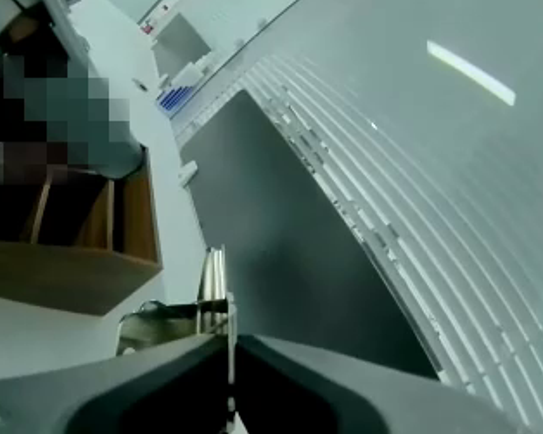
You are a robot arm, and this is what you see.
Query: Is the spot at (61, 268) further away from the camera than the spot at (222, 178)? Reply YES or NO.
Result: NO
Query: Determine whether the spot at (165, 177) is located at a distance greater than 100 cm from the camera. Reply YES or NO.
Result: NO
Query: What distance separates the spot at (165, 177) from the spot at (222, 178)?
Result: 14.1 cm
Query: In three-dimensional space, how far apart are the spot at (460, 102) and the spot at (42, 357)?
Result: 63.4 cm
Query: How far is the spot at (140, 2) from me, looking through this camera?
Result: 187.9 cm
